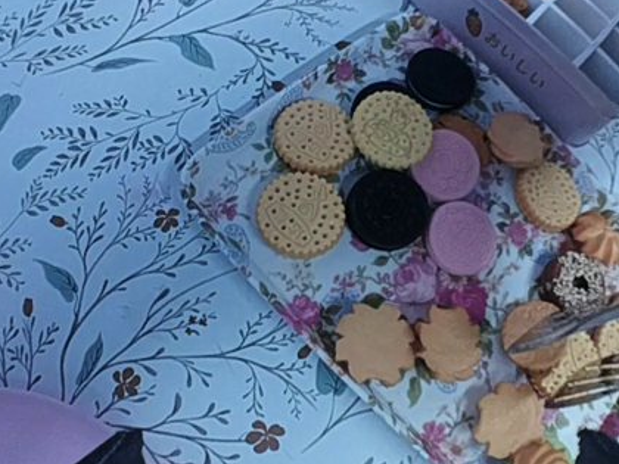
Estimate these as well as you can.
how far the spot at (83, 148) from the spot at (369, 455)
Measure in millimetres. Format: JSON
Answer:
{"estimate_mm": 235}
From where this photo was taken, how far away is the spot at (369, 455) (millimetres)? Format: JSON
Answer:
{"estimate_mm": 246}
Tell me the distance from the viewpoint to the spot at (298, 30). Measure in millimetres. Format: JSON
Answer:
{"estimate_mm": 320}
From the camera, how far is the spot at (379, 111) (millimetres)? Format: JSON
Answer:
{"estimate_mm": 280}
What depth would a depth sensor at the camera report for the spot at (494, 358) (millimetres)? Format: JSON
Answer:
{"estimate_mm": 267}
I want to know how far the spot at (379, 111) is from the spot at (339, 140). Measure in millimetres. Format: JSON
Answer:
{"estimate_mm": 29}
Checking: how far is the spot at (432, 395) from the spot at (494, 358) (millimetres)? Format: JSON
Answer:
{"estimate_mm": 43}
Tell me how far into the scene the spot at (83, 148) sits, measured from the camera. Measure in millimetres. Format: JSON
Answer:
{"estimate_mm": 274}
